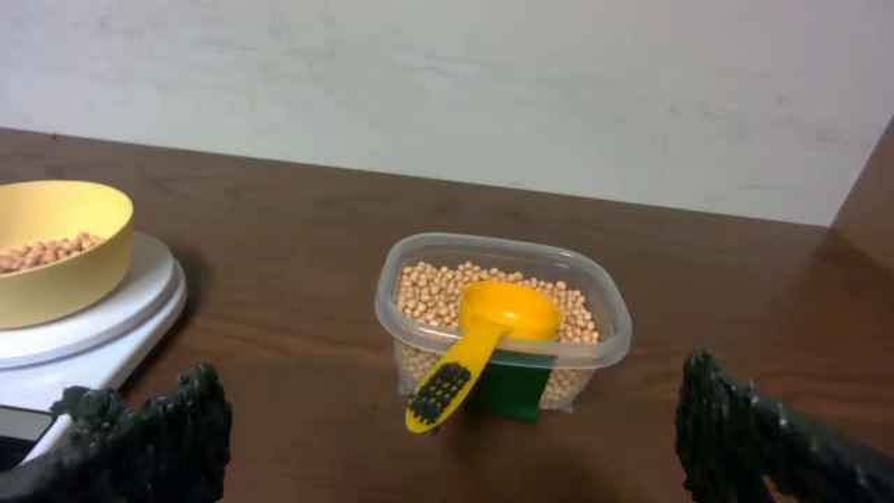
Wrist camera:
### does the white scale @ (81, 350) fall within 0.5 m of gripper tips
Yes.

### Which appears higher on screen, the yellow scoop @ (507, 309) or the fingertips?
The yellow scoop @ (507, 309) is higher in the image.

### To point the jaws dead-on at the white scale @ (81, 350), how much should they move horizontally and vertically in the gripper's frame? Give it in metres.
To center the white scale @ (81, 350) on the tool axis, the gripper moves 0.221 m left and 0.098 m down.

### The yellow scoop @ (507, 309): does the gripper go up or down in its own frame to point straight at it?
To aim directly at the yellow scoop @ (507, 309), the end effector must shift, in its own frame, down.

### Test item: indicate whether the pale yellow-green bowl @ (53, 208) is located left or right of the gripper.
My answer: left.

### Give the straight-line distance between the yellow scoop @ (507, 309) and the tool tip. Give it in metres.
The yellow scoop @ (507, 309) is 0.222 m away.

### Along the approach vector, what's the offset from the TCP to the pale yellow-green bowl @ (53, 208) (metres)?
Approx. 0.232 m.

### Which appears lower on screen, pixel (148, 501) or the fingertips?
Pixel (148, 501) is lower in the photo.

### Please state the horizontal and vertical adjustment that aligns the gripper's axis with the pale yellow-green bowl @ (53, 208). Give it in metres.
It's 0.282 m left and 0.037 m down in the gripper's frame.

